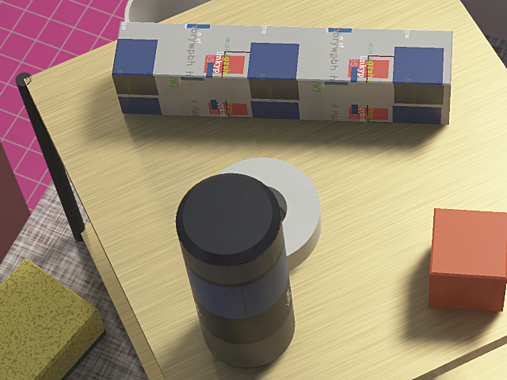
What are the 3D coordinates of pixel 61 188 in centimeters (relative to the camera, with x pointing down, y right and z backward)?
(-0.1, -13.6, -110.2)

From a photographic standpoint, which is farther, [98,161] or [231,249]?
[98,161]

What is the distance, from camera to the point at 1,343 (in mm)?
1090

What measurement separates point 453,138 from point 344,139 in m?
0.066

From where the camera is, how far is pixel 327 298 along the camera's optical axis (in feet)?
2.946

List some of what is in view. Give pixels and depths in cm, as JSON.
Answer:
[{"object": "block", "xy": [468, 260], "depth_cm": 85.6}, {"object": "box", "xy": [284, 72], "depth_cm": 92.5}]

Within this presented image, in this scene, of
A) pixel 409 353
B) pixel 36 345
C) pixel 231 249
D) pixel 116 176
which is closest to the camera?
pixel 231 249

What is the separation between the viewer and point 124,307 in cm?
112.6

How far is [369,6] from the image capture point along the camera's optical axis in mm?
1000

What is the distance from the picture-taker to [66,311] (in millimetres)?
1099

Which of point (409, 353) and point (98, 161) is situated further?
point (98, 161)

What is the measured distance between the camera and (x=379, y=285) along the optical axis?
0.899 metres

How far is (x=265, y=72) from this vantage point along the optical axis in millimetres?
926

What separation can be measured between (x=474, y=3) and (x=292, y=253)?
508 millimetres

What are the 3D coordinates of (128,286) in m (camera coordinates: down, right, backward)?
(0.057, -0.073, -0.912)

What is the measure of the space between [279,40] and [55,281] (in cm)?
28.1

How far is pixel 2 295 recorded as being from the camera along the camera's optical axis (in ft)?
3.640

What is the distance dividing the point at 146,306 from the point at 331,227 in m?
0.119
